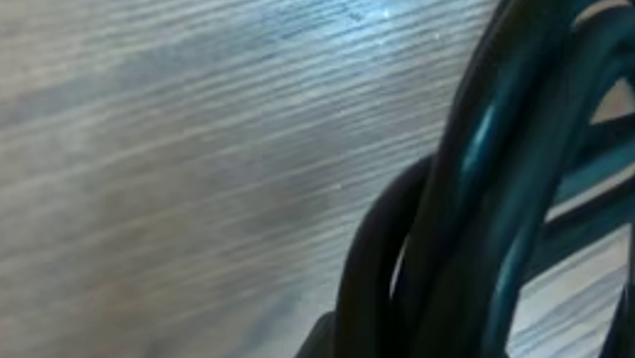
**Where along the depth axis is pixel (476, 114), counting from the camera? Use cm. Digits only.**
8.6

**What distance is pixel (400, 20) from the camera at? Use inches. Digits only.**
10.8

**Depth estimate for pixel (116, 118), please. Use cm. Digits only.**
27.3

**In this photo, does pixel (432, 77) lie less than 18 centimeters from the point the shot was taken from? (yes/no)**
No

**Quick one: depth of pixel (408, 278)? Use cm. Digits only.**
8.5

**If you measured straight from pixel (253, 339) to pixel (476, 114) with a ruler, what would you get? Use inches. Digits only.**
8.2

